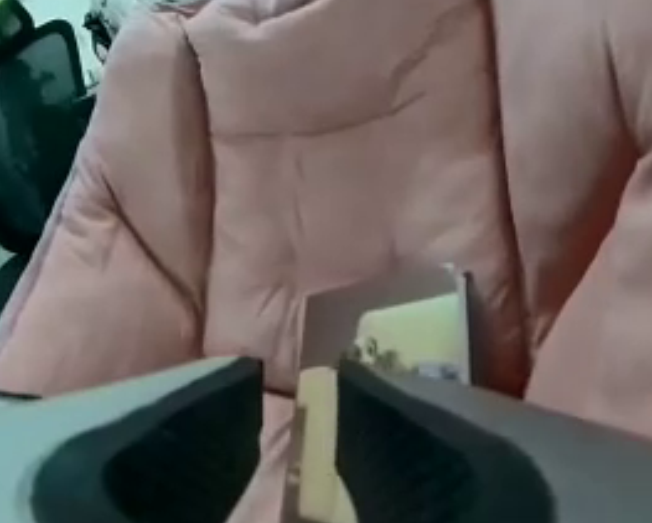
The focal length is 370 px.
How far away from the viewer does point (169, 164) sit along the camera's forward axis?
1.388 ft

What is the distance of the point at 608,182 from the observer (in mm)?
189

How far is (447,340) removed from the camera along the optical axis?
10.34 inches

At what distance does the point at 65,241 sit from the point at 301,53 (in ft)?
1.132

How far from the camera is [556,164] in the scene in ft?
0.717

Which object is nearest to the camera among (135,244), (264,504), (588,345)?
(588,345)

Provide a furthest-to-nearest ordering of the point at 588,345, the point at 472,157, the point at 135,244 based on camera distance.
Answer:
the point at 135,244, the point at 472,157, the point at 588,345

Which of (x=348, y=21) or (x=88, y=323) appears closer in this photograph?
(x=348, y=21)

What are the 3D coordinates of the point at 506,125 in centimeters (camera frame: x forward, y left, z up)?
(26.5, -14.3, 10.1)

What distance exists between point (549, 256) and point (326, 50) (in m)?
0.268

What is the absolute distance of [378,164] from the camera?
356 mm

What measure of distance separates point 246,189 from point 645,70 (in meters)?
0.384

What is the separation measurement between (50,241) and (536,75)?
20.29 inches

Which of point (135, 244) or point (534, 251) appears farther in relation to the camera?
point (135, 244)

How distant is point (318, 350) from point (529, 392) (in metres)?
0.178

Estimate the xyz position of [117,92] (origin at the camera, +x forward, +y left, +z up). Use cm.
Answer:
(40.7, 27.0, 20.9)

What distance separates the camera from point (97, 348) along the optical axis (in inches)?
14.16

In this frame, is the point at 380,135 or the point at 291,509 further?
the point at 380,135

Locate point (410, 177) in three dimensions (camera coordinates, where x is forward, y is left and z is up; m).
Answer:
(0.331, -0.077, 0.075)

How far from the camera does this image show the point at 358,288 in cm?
34.0

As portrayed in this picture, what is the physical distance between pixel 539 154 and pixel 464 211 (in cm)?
8.1

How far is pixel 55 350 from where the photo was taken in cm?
33.8

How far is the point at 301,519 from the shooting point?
299 mm
